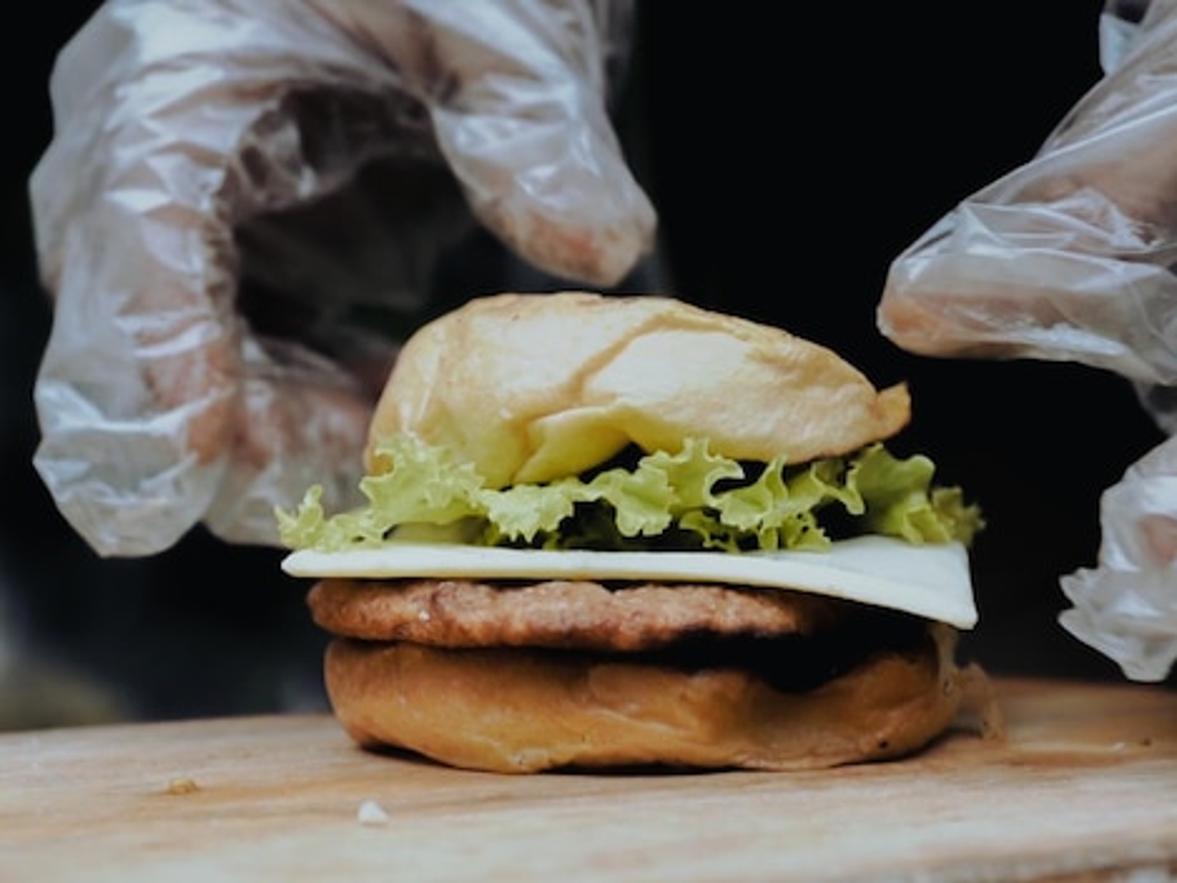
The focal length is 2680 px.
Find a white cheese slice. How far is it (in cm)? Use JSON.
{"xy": [796, 568], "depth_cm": 42.6}
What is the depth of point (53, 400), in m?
0.513
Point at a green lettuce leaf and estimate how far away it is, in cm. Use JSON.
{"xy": [643, 502], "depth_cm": 43.4}
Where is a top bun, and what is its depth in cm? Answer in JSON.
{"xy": [618, 387], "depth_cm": 43.8}
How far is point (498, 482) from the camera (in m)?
0.450
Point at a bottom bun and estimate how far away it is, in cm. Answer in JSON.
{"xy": [633, 708], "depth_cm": 43.0}
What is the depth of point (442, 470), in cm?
44.2
